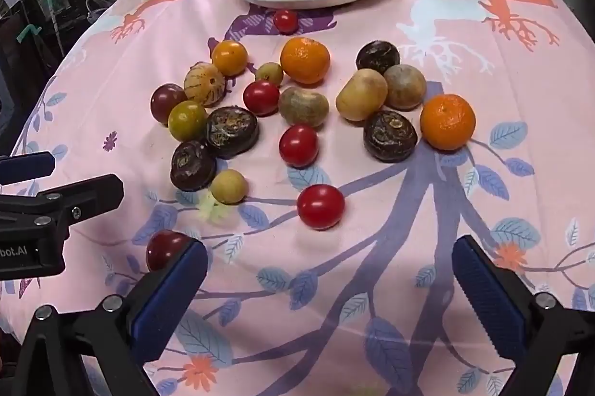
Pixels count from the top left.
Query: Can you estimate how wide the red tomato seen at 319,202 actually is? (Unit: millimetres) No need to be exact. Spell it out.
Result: thirty-two millimetres
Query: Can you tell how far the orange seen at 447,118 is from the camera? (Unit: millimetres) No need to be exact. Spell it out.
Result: two hundred nine millimetres
